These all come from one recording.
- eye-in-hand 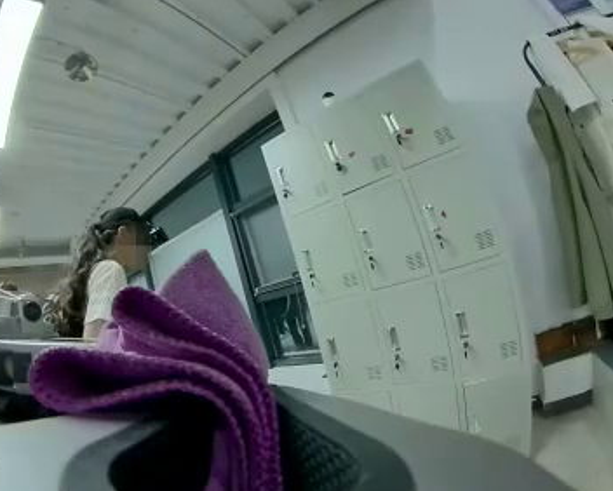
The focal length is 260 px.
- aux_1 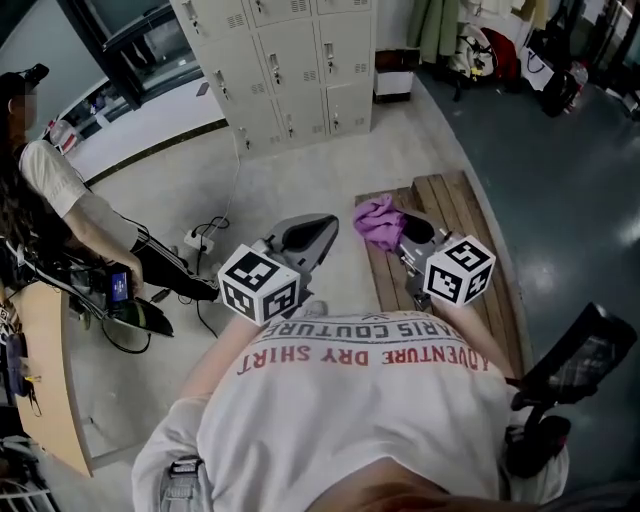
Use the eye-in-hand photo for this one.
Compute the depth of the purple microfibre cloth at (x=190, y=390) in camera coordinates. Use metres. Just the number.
0.07
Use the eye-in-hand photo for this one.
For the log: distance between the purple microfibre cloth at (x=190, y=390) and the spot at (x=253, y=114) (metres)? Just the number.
2.56
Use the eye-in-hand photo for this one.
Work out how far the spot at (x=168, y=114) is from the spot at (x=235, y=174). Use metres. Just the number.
0.92
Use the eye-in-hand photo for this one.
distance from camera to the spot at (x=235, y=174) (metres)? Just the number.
2.63
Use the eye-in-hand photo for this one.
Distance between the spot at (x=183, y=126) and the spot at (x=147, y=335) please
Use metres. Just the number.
2.81
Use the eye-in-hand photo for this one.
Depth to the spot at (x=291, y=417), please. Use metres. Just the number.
0.07
